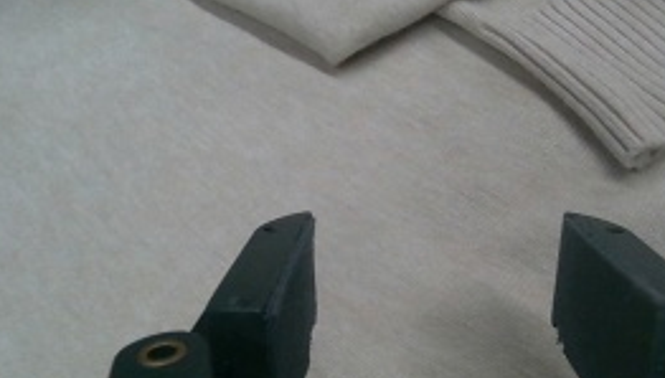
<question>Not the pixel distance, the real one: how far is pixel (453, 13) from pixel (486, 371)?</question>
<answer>roughly 0.122 m</answer>
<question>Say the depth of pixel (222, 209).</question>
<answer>Close to 0.174 m.</answer>
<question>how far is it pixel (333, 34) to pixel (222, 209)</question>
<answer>They're about 0.072 m apart.</answer>
